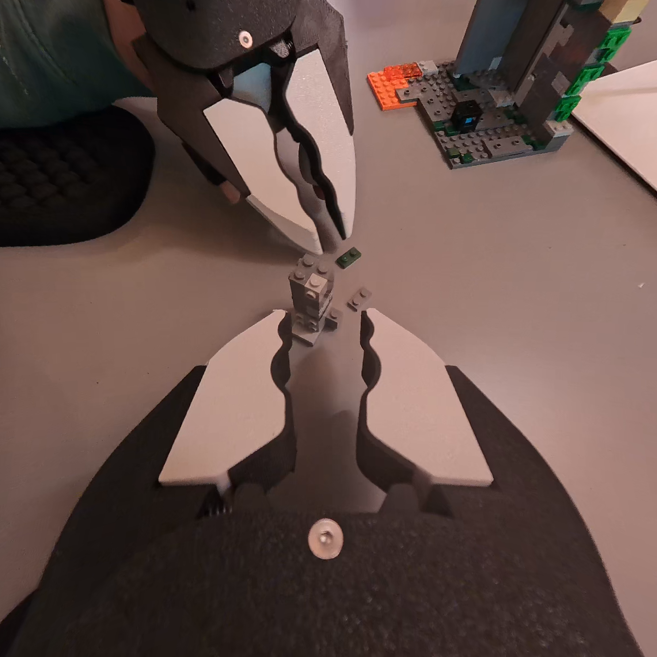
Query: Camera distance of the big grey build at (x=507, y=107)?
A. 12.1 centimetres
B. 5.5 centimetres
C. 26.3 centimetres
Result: C
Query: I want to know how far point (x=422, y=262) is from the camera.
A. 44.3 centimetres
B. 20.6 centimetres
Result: B
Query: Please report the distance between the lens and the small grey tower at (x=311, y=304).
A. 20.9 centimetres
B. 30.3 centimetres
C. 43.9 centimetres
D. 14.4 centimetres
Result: D
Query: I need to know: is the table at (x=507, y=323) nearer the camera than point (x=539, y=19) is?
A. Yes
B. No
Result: A
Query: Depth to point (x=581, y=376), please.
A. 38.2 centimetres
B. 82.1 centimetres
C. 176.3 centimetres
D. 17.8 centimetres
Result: D
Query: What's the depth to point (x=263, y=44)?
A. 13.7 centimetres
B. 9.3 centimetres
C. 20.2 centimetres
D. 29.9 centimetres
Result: A
